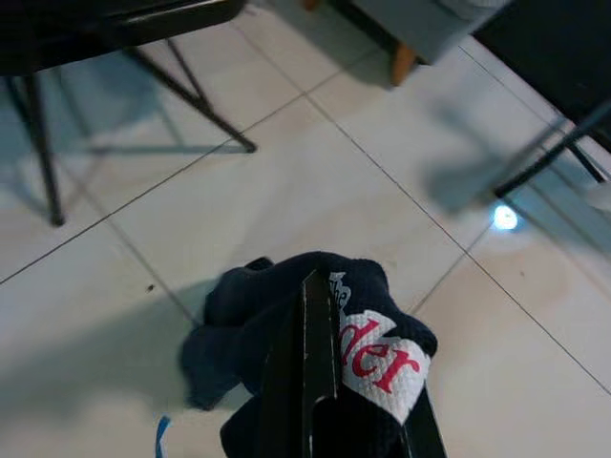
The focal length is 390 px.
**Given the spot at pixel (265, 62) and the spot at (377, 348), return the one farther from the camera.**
The spot at pixel (265, 62)

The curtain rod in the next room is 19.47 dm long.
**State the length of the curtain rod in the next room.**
The curtain rod in the next room is 19.47 dm long.

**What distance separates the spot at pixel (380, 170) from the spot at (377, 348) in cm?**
~95.9 centimeters

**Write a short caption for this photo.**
A gripper reaches toward a crumpled dark cloth above a pale tiled floor, with furniture legs nearby.

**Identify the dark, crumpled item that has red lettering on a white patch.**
It is a piece of dark fabric, perhaps a garment or a sock.

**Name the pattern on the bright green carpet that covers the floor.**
The floor isn't covered in green carpet; it has pale, glossy tiles with dark lines between them.

